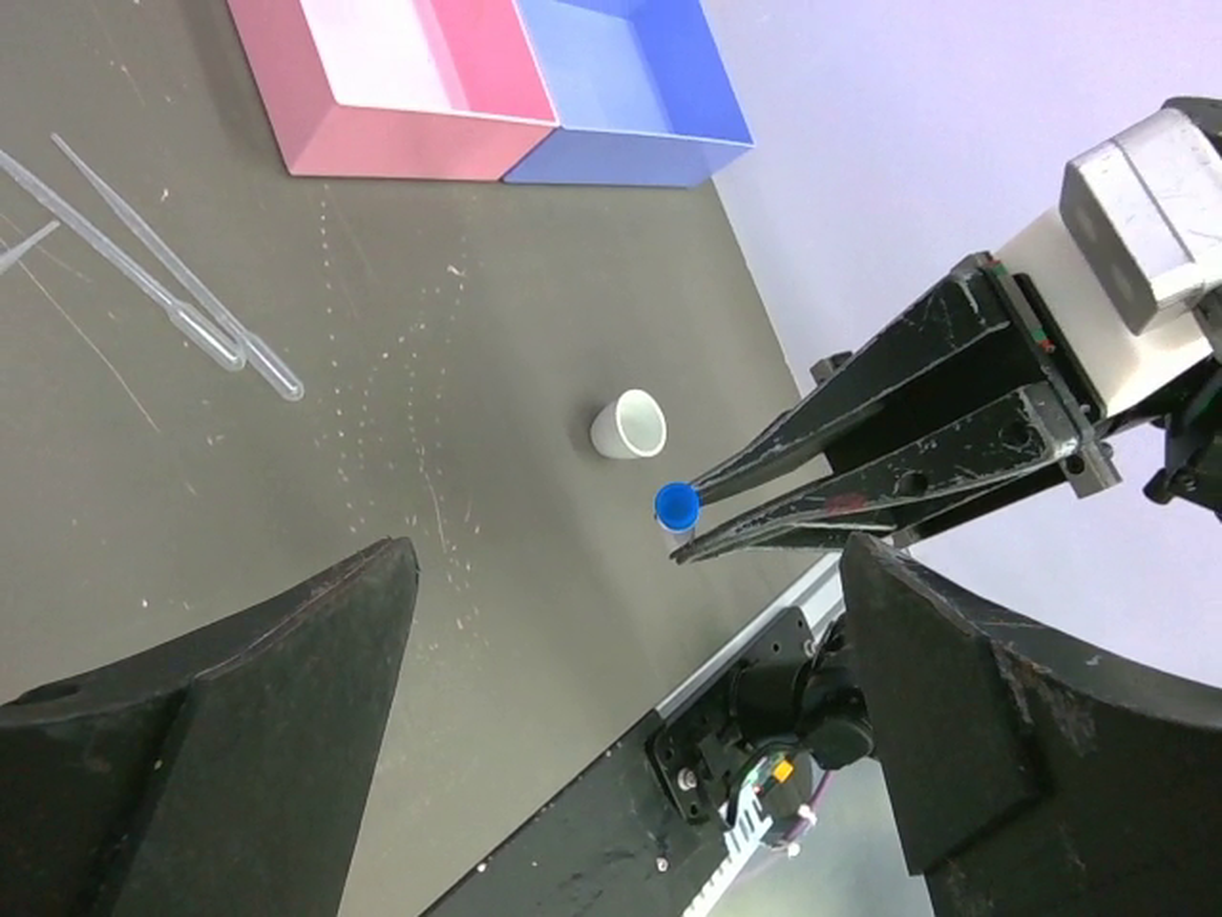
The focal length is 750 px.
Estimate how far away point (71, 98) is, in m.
0.34
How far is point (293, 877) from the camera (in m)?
0.10
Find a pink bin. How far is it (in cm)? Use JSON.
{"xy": [329, 71], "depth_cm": 35.6}
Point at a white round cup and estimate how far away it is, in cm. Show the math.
Location: (631, 428)
Edges: (592, 424), (665, 424)
Size in the image = 665 - 592 = 73 px
True size: about 5.0 cm
Depth = focal length * true size / size in the image = 750 * 5.0 / 73 = 51.4 cm
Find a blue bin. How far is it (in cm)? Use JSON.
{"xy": [634, 71], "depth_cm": 65.4}
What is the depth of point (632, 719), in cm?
47.9
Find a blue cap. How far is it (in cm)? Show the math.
Location: (676, 505)
Edges: (677, 482), (677, 532)
Size in the image = 532 - 482 = 50 px
True size: about 1.4 cm
Depth = focal length * true size / size in the image = 750 * 1.4 / 50 = 21.0 cm
